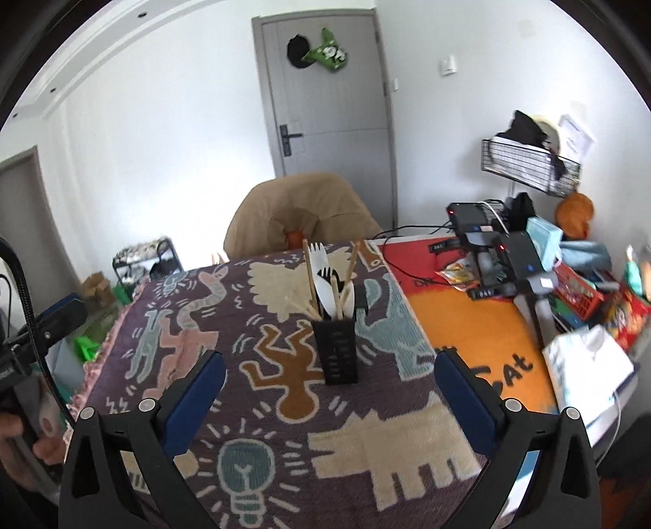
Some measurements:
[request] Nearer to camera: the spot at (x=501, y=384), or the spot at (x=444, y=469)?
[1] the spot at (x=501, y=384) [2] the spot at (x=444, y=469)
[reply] 2
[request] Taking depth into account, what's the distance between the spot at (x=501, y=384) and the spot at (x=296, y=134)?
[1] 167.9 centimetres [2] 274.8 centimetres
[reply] 1
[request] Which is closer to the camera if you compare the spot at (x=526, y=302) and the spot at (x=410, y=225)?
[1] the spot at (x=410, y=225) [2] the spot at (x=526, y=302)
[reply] 2
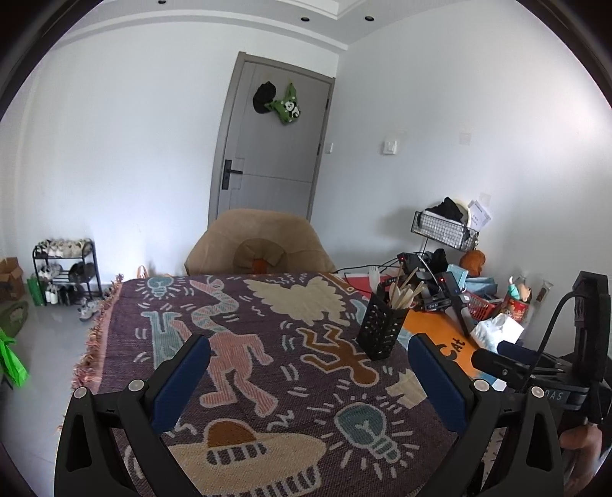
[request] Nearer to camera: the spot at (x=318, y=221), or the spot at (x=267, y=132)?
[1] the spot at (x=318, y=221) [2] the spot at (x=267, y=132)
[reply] 2
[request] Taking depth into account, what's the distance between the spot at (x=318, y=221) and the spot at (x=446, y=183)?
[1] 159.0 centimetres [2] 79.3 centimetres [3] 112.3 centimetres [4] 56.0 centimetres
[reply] 3
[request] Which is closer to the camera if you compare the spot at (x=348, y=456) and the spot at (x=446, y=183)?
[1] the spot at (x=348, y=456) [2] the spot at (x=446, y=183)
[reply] 1
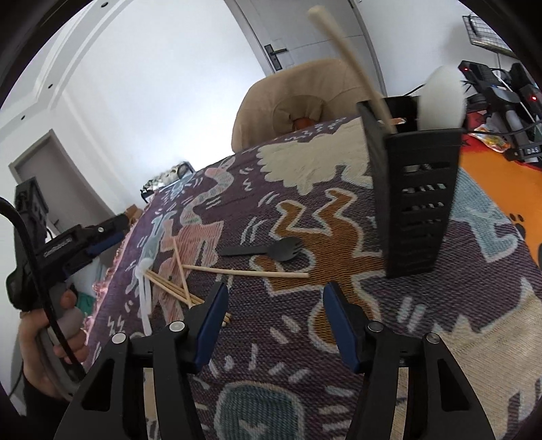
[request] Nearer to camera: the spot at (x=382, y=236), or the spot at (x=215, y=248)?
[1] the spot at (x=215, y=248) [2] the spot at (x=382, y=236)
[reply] 2
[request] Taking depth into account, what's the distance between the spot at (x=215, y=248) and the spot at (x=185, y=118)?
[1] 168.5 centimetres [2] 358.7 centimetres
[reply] 1
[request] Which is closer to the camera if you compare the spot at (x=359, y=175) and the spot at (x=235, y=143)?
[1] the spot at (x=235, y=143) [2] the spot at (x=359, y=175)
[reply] 2
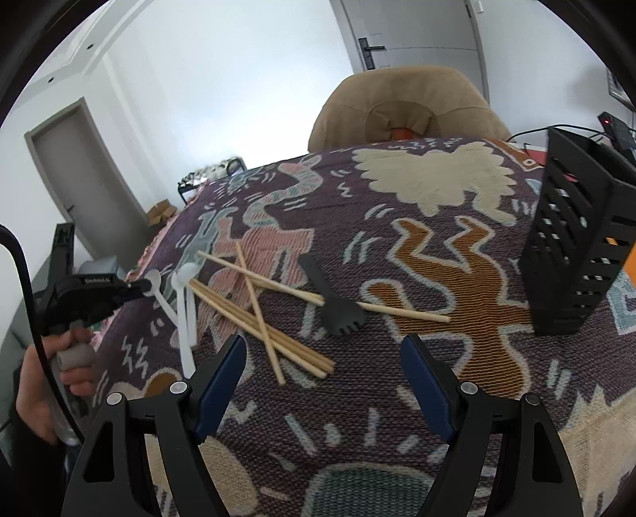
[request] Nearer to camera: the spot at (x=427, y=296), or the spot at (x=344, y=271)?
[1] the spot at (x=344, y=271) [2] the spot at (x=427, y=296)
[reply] 2
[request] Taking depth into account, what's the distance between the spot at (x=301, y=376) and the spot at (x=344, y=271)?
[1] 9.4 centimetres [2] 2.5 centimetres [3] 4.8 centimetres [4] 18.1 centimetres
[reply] 1
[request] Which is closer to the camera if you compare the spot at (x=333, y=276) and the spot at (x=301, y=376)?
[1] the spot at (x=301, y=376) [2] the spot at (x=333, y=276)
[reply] 1
